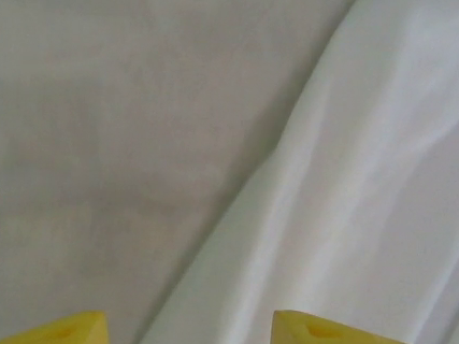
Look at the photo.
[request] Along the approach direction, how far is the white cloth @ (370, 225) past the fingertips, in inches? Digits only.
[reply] 2.9
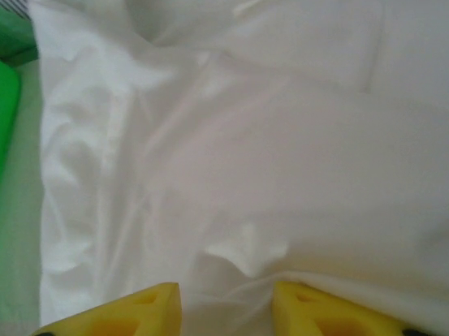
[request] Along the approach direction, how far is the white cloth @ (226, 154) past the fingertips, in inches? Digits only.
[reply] 1.8
